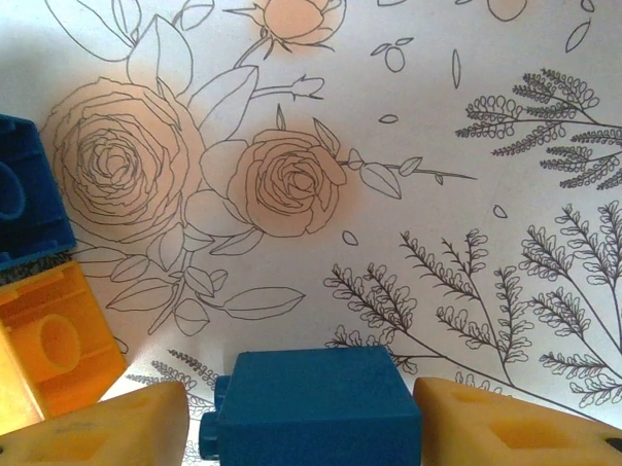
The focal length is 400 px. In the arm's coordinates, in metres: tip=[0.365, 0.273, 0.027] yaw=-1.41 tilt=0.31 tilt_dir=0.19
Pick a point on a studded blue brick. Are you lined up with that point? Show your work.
Studded blue brick: at (323, 421)
Spot straight below the gripper: (300, 399)
Error right in the picture: about 0.004 m
Error up in the picture: about 0.006 m, ignoring height (the point only appears below the landing spot because of the viewpoint)
Picture right, in the arm's axes = (cos(yaw), sin(yaw)) = (cos(-1.41), sin(-1.41)) = (0.160, -0.987)
Picture up, in the arm's axes = (-sin(yaw), cos(yaw)) = (0.987, 0.160)
Move = error right * picture right + error up * picture up = 0.004 * (0.160, -0.987) + 0.006 * (0.987, 0.160) = (0.007, -0.003) m
New position = tip + move = (0.365, 0.273) + (0.007, -0.003) = (0.372, 0.270) m
Length of the move = sqrt(0.007^2 + (-0.003)^2) = 0.008 m
Lined up (within 0.02 m)? 0.008 < 0.02, so yes
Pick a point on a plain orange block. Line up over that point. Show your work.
Plain orange block: at (41, 355)
Spot straight below the gripper: (300, 399)
Error right in the picture: about -0.051 m
Error up in the picture: about 0.016 m
Picture right, in the arm's axes = (cos(yaw), sin(yaw)) = (cos(-1.41), sin(-1.41)) = (0.160, -0.987)
Picture up, in the arm's axes = (-sin(yaw), cos(yaw)) = (0.987, 0.160)
Move = error right * picture right + error up * picture up = -0.051 * (0.160, -0.987) + 0.016 * (0.987, 0.160) = (0.008, 0.053) m
New position = tip + move = (0.365, 0.273) + (0.008, 0.053) = (0.373, 0.326) m
Length of the move = sqrt(0.008^2 + 0.053^2) = 0.054 m
Lined up already (within 0.02 m)? 0.054 >= 0.02, so no
